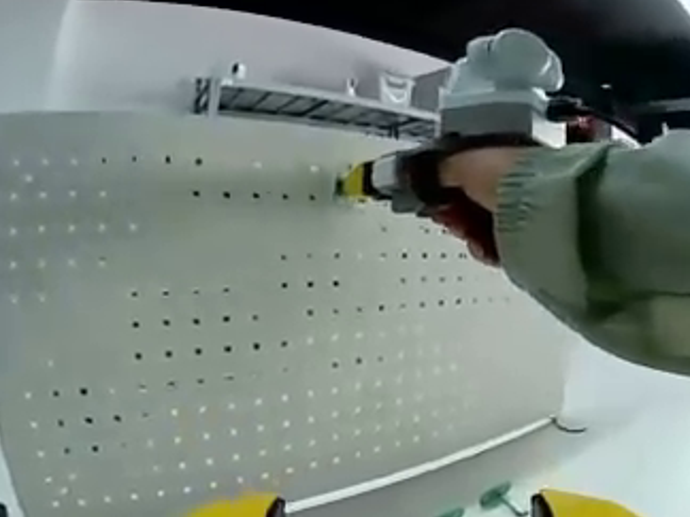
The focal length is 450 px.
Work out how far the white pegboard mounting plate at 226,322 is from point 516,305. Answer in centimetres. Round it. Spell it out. thirty-six centimetres
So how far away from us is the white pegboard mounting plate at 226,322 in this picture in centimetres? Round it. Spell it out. thirty-seven centimetres
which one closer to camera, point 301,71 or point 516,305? point 516,305
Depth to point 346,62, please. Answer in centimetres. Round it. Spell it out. three hundred thirteen centimetres
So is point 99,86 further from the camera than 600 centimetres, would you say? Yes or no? no
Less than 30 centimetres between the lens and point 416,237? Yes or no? no
